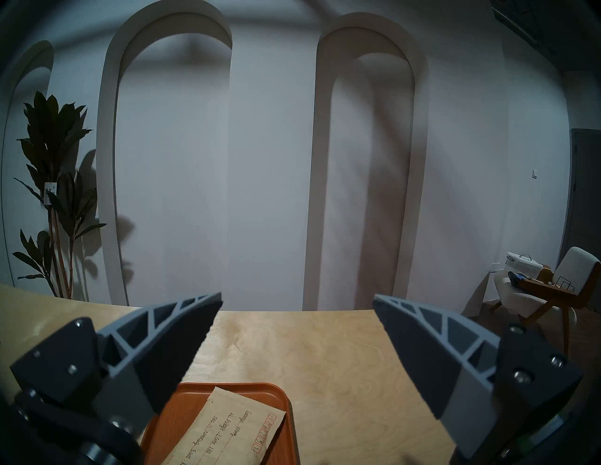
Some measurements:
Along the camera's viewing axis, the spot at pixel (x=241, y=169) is 4.4 feet out.
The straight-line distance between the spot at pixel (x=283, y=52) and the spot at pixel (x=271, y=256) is 4.1 feet.
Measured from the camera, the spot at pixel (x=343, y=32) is 4.8 feet away.
